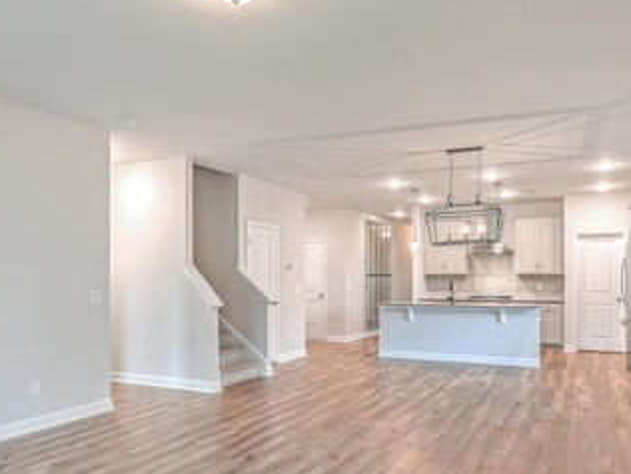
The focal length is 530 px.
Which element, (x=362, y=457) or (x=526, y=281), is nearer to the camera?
(x=362, y=457)

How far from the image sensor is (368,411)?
5.02 m

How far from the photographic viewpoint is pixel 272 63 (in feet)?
12.4

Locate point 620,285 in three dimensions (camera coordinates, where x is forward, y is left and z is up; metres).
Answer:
(8.79, -5.19, -0.85)

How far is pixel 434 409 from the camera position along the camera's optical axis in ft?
16.7

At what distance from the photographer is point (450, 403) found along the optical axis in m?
5.33

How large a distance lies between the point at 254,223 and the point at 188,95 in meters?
3.50

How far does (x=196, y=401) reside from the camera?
18.2 feet

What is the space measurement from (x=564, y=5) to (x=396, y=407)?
3.75 meters

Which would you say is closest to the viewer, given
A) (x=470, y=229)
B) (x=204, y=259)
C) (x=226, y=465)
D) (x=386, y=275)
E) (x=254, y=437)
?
(x=226, y=465)

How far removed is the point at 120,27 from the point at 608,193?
327 inches

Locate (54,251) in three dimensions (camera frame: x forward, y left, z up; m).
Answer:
(4.90, 2.39, -0.15)

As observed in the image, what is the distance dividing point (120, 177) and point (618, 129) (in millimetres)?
5668

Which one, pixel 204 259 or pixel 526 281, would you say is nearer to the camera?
pixel 204 259

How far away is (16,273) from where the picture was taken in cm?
456

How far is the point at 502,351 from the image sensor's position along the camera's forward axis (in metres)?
7.73

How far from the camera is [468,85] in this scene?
13.5 feet

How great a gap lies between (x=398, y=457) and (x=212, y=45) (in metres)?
3.09

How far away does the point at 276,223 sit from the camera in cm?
827

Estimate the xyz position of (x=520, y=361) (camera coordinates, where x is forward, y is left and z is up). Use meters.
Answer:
(7.56, -3.03, -1.85)

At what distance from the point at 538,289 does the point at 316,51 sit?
793 centimetres

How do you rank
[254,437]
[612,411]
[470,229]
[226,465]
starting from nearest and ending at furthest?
[226,465] < [254,437] < [612,411] < [470,229]

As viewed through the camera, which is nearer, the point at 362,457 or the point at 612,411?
the point at 362,457
